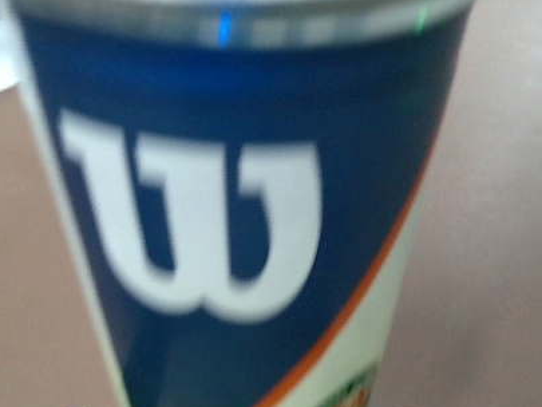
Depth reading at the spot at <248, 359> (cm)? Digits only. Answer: 10.4
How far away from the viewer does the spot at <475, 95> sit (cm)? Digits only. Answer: 53.7
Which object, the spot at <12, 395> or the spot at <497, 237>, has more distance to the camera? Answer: spot at <497, 237>
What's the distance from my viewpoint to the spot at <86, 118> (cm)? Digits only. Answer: 8.3
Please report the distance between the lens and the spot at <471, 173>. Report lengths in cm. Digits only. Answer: 41.9
